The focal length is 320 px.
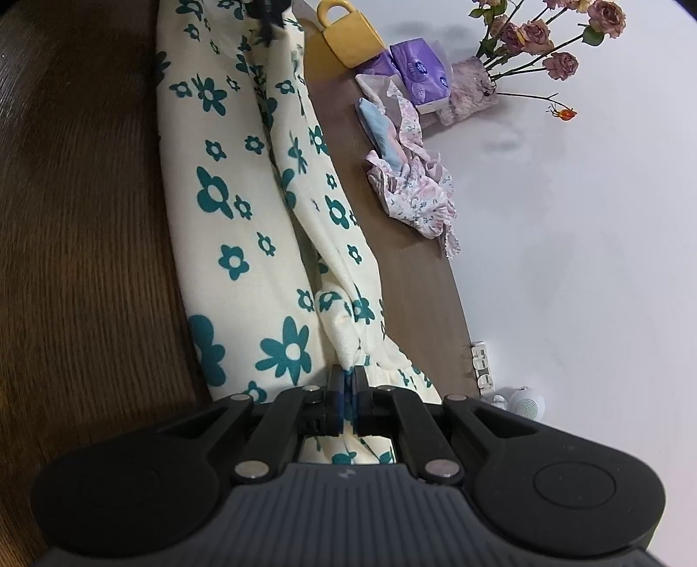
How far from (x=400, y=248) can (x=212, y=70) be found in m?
0.29

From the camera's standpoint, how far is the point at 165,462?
2.01 inches

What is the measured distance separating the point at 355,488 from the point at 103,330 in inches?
3.76

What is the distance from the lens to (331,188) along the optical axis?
231mm

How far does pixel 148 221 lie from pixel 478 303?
65.0 cm

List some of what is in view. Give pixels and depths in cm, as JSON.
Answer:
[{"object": "white wall", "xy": [587, 240], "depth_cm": 53.6}, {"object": "yellow mug", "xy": [348, 39], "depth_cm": 41.8}]

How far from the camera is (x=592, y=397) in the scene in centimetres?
52.0

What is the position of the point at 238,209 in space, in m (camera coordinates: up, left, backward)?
(0.042, 0.054, -0.151)

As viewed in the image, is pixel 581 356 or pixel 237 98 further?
pixel 581 356

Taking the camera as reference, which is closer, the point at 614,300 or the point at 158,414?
the point at 158,414

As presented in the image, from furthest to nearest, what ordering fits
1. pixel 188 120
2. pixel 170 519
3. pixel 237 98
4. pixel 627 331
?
pixel 627 331 → pixel 237 98 → pixel 188 120 → pixel 170 519

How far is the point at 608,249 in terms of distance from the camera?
0.51 meters

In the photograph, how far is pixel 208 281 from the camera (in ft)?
0.40

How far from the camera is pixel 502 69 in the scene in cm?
51.4

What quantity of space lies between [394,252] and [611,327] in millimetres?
523

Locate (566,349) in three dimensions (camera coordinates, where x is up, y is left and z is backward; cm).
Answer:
(-11.2, -44.9, -55.8)

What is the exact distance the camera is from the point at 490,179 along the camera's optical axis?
639 millimetres

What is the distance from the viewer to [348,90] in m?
0.43
